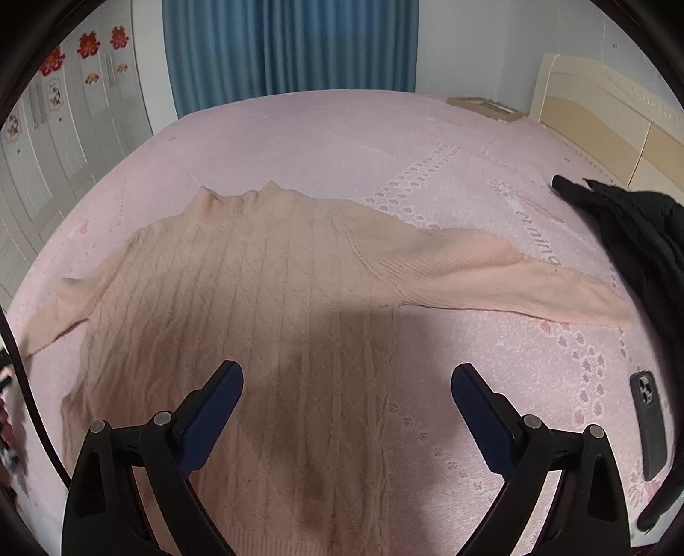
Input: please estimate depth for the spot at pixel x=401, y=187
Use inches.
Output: I'd say 15.1 in.
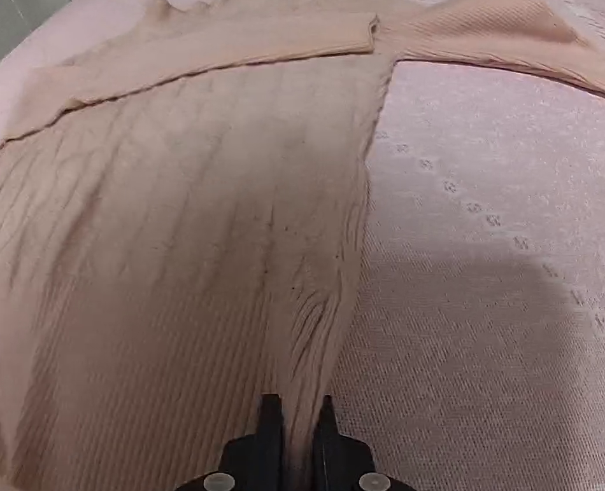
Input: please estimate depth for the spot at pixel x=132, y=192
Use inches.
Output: I'd say 7.7 in.
